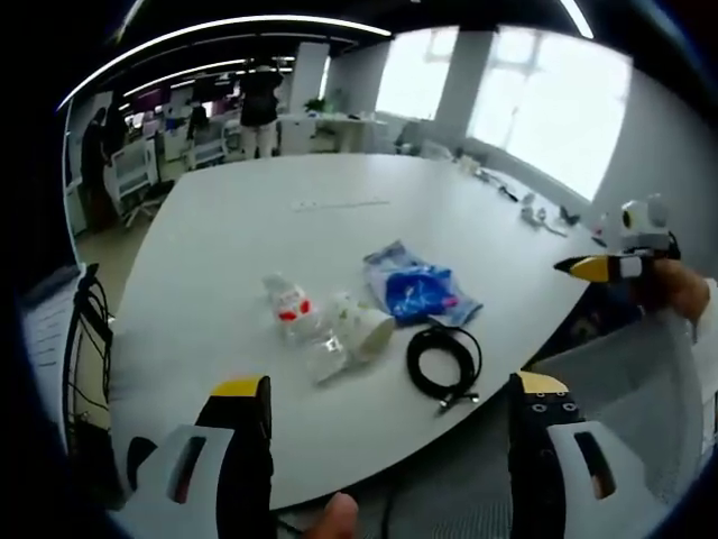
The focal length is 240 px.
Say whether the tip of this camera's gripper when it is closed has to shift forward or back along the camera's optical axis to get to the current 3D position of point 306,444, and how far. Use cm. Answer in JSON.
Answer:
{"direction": "forward", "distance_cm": 8.6}

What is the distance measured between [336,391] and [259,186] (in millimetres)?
682

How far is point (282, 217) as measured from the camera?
54.2 cm

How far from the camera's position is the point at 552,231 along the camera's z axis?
914mm

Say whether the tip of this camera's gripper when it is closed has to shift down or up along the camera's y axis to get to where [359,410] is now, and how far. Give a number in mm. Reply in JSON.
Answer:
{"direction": "down", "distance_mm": 109}

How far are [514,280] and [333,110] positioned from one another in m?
3.796

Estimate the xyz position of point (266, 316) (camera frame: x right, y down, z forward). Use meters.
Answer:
(-0.175, 0.058, 0.329)

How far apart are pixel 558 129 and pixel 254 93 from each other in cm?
314.0

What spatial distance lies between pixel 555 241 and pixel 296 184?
41.19 inches

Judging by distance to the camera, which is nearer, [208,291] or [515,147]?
[208,291]

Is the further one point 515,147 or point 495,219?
point 515,147

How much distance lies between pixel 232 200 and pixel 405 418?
695 millimetres

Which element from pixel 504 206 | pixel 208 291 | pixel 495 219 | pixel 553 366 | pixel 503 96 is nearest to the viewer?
pixel 553 366

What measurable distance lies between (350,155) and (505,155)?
6.565 ft

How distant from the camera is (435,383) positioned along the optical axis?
29.8 centimetres

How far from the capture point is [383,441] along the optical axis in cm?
22.9

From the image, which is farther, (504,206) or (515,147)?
(515,147)

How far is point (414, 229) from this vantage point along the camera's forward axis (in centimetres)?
60.7

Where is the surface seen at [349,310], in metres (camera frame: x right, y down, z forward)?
(-0.041, 0.041, 0.297)

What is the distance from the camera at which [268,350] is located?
28.8cm

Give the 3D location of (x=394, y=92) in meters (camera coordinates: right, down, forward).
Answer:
(0.219, -3.276, 3.294)

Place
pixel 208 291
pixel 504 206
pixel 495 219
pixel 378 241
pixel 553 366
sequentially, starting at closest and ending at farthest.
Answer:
pixel 553 366, pixel 208 291, pixel 378 241, pixel 495 219, pixel 504 206

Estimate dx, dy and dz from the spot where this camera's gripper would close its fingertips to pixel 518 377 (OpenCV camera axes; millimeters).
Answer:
(69, -2, -29)

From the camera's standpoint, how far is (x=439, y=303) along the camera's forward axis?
0.379m

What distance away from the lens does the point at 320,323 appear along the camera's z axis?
0.284 metres

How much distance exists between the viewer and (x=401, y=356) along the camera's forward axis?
0.325 metres

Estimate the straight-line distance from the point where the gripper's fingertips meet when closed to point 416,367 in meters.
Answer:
0.199
